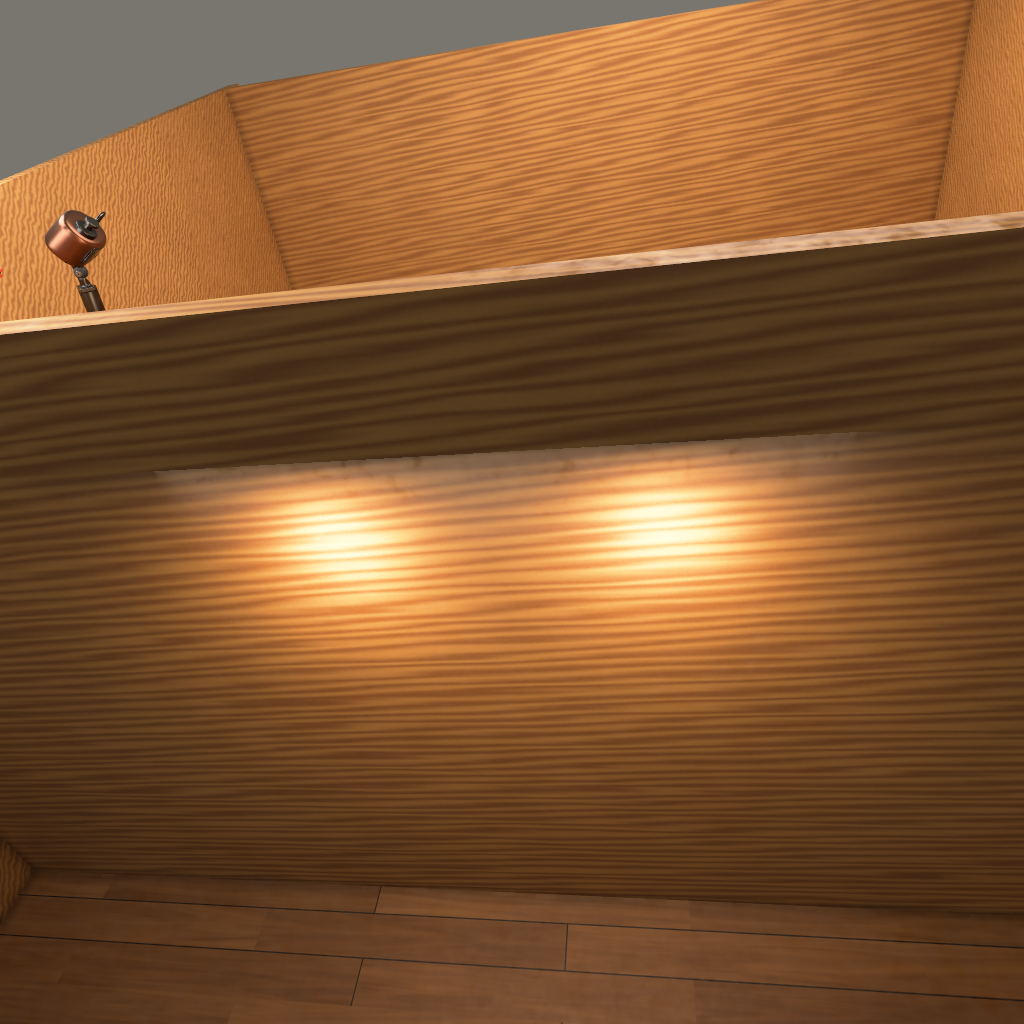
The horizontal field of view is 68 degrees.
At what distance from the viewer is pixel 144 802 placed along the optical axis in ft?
6.984

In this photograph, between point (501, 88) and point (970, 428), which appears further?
point (501, 88)

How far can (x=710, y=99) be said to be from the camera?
12.006ft

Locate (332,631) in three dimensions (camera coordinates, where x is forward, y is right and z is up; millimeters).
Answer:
(1588, -376, -251)

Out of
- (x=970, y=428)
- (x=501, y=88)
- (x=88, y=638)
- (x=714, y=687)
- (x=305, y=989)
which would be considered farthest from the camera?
(x=501, y=88)

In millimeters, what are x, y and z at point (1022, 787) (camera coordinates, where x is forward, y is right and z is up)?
(1636, 1103, -595)

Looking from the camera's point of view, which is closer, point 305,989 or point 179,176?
point 305,989

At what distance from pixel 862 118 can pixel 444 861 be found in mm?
3743

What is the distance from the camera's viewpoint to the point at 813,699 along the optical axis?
154.2 cm

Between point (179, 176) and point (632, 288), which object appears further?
point (179, 176)

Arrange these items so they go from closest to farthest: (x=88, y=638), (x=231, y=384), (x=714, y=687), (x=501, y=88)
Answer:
(x=231, y=384), (x=714, y=687), (x=88, y=638), (x=501, y=88)

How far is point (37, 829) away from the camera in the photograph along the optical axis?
90.91 inches

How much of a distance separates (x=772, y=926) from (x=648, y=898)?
1.083ft

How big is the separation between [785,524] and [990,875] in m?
1.262

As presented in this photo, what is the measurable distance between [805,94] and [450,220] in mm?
1861

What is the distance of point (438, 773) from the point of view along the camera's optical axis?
1.867m

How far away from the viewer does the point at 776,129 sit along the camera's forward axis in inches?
145.86

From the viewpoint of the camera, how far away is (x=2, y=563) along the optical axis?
1.578 metres

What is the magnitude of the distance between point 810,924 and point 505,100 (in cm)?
369.2

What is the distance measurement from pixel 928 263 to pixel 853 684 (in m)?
0.848

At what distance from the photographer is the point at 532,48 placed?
142.37 inches

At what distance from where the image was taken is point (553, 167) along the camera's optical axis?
393.1cm

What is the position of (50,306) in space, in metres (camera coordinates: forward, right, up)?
(2.676, -1.631, 0.726)
